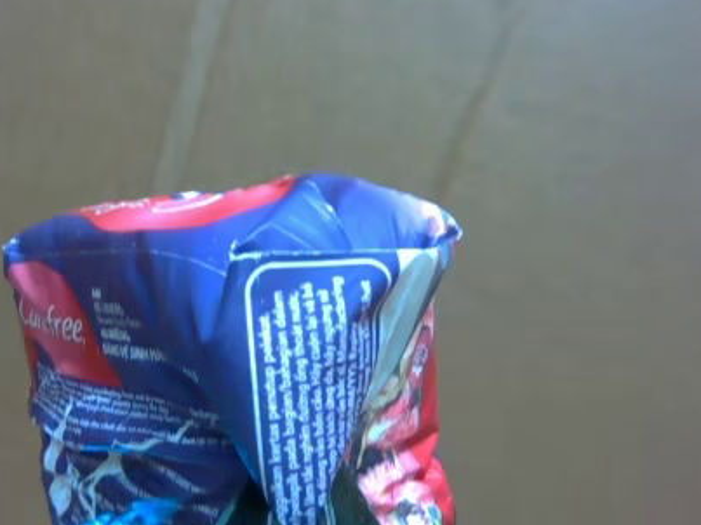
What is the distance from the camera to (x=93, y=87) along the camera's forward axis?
0.293m

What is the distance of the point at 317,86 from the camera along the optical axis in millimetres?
274

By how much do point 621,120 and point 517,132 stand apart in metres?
0.042

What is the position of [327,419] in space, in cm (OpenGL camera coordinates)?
(-0.3, -2.2, -7.7)

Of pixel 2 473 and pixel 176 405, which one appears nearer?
pixel 176 405

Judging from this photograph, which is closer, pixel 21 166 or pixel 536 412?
pixel 536 412

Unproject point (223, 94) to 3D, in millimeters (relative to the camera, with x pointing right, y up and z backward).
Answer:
(-64, 84, -282)

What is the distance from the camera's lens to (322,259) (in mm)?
77

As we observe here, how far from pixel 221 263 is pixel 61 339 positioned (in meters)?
0.034

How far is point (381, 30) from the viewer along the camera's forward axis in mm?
266

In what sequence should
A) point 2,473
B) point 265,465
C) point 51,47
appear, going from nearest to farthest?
point 265,465, point 51,47, point 2,473

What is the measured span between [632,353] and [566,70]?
0.423 ft

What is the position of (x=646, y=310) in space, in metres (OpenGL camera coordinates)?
(0.130, -0.021, -0.261)

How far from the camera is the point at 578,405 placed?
271mm

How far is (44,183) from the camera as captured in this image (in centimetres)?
30.3

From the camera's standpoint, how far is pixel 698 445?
264mm

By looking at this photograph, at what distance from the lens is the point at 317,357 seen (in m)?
0.076

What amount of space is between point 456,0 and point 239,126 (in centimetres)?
11.6

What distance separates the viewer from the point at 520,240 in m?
0.266

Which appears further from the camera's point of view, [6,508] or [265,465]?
[6,508]

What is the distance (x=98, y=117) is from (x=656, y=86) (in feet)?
0.878

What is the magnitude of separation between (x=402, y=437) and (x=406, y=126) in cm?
19.5

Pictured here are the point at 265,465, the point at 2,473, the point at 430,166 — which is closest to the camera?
the point at 265,465
